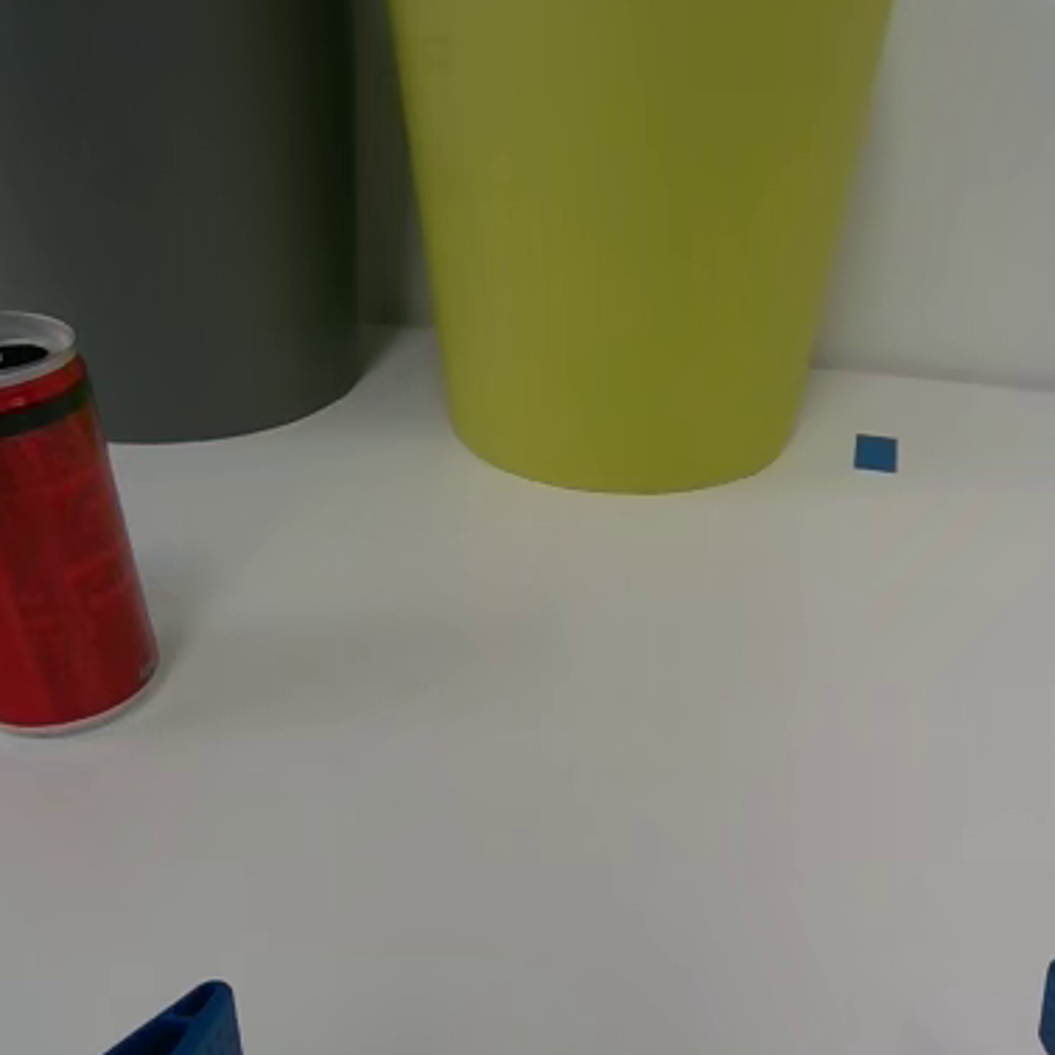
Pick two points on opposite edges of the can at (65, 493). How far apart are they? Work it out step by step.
True size: about 10.6 cm
Edges: (65, 326), (65, 726)
Size in pixels = 726 - 326 = 400 px
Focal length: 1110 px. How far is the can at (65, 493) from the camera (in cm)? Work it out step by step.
Depth = focal length * true size / size in pixels = 1110 * 10.6 / 400 = 29.4 cm
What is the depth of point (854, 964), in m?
0.257
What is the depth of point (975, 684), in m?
0.354
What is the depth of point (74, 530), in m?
0.280
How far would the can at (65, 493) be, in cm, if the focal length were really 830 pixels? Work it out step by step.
Depth = focal length * true size / size in pixels = 830 * 10.6 / 400 = 22.0 cm
